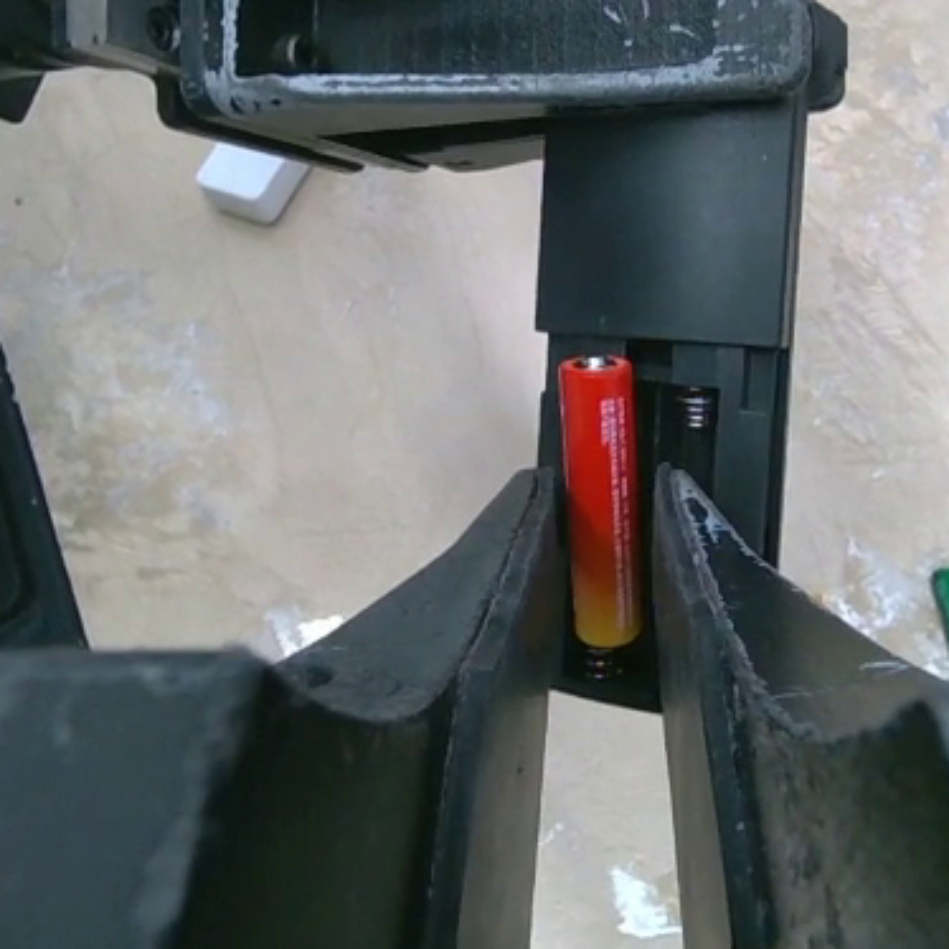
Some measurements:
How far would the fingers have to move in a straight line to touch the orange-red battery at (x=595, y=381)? 0.023 m.
